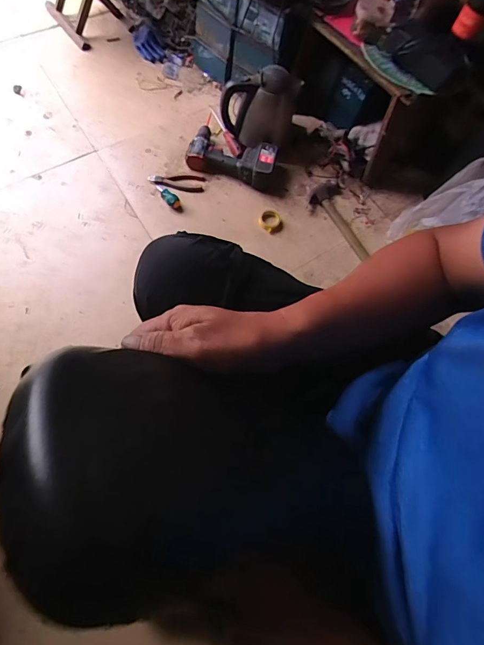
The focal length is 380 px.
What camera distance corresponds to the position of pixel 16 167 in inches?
39.11

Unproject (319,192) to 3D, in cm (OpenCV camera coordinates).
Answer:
(22.0, -37.9, 108.0)

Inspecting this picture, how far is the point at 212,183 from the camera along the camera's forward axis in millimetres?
1037

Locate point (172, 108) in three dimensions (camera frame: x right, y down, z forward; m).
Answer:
(-0.221, -0.678, 1.130)

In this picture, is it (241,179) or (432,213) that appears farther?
(241,179)

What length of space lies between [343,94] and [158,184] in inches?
24.25

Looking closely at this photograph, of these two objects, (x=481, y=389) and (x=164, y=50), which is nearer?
(x=481, y=389)

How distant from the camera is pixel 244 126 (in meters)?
1.05

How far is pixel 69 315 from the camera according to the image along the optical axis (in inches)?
34.39

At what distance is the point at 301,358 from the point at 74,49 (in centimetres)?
138.2

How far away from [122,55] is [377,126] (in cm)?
87.1

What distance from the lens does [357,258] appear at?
40.69 inches

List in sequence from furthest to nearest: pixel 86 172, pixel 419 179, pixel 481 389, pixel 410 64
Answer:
1. pixel 419 179
2. pixel 86 172
3. pixel 410 64
4. pixel 481 389

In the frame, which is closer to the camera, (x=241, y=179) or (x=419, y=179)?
(x=241, y=179)

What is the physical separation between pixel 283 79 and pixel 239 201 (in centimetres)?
33.7

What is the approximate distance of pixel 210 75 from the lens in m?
1.20

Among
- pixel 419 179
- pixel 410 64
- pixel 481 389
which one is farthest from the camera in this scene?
pixel 419 179

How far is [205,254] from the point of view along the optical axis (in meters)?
0.42

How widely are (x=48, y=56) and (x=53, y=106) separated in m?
0.21

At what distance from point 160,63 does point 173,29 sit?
0.471 ft

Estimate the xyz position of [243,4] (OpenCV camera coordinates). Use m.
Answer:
(0.006, -0.870, 0.951)

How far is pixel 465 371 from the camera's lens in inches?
11.40

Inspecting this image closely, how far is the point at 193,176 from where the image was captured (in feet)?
3.41
